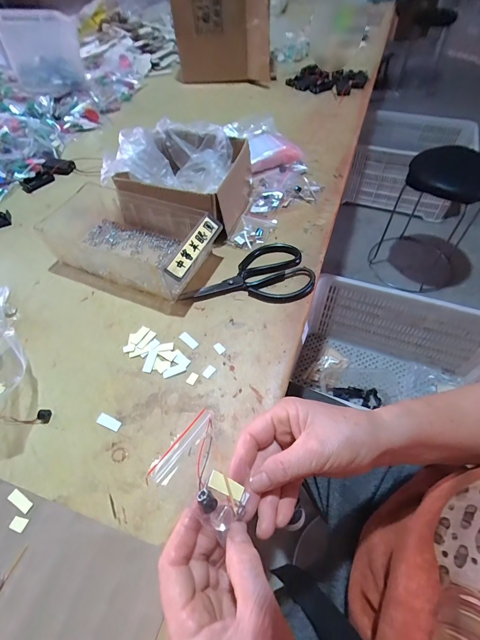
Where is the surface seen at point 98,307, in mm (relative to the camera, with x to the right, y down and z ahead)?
(-199, -18, 444)

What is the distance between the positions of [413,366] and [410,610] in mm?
1016

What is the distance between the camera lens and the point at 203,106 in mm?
897

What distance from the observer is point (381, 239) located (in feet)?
5.193

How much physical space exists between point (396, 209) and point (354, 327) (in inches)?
33.61

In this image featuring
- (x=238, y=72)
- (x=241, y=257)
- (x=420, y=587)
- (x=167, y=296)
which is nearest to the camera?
(x=420, y=587)

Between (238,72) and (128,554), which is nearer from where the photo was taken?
(128,554)

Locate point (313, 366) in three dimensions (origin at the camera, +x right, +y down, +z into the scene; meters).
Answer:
(0.267, 0.169, 1.149)

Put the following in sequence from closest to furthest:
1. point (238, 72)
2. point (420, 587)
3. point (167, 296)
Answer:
1. point (420, 587)
2. point (167, 296)
3. point (238, 72)

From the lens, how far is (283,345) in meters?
0.388

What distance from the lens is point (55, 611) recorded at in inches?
9.98

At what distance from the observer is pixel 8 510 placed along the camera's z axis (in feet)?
0.989

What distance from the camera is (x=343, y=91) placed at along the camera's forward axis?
2.698 feet

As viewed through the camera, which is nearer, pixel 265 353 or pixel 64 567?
pixel 64 567

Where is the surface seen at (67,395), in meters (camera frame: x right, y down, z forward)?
(-0.201, 0.089, 0.369)

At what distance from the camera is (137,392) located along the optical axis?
36.6 centimetres

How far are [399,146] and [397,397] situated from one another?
147.7 cm

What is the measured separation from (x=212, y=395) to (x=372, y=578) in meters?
0.254

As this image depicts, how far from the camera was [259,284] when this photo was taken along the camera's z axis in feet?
1.466

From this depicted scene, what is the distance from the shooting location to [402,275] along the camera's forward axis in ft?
4.702

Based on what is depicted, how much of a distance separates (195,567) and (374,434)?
6.40 inches

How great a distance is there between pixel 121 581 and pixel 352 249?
4.995 ft

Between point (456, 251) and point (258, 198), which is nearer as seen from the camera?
point (258, 198)
